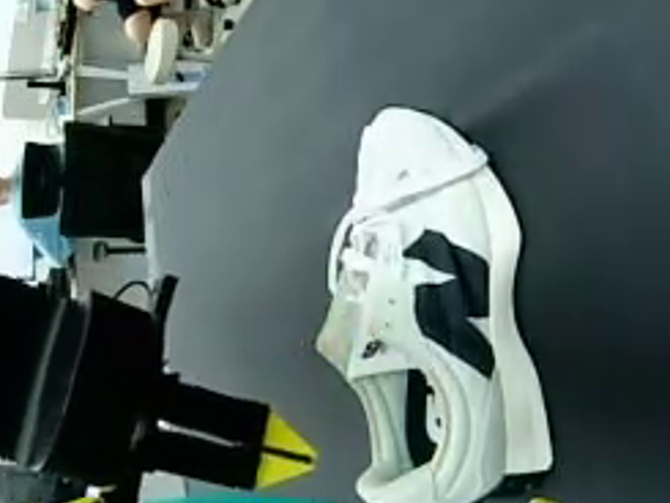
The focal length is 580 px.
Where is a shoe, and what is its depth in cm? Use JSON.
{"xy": [422, 340], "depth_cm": 33.4}
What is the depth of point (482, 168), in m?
0.377
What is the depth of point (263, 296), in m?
0.714
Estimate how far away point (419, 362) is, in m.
0.331
